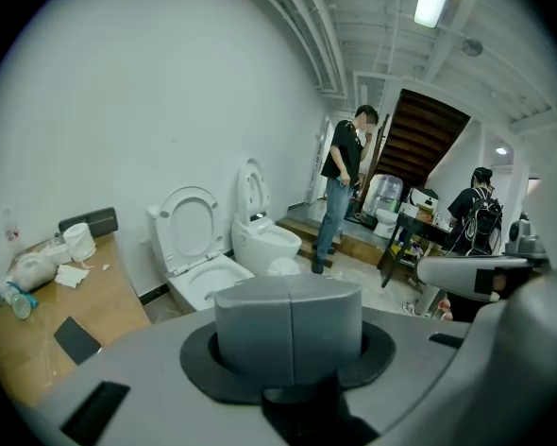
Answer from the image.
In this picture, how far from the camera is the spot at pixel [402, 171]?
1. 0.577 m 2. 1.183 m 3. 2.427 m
3
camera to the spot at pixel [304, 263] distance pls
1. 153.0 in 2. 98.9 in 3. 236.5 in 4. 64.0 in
4
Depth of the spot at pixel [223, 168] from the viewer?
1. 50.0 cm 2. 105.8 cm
2
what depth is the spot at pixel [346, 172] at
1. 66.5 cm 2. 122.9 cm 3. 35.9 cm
2
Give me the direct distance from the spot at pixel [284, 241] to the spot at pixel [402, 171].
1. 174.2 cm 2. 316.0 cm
2
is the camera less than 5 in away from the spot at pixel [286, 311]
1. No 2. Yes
2
